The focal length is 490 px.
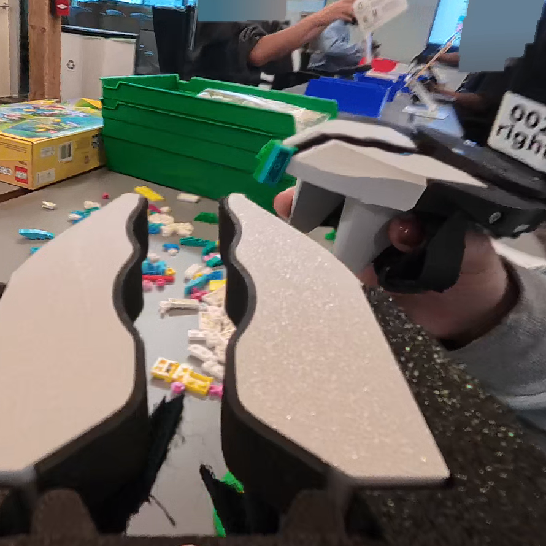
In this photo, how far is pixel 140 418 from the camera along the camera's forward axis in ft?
0.232

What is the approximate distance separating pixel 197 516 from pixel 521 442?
19.3cm

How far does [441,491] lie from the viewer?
6.9 cm

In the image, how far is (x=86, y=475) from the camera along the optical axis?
67 mm

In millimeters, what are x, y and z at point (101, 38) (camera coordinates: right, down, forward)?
(-1588, -2148, 4150)

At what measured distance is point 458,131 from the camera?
192.7 centimetres

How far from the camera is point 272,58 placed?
1.684 metres

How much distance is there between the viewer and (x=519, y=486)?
0.071 m

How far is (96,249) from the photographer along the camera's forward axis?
98 mm

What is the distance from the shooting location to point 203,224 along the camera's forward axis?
559mm

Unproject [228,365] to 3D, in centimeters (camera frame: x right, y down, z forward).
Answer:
(-0.8, 1.4, 7.9)

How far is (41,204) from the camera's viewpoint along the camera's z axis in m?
0.526

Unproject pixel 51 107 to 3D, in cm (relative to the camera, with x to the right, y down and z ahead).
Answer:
(-35.7, -26.6, 72.0)
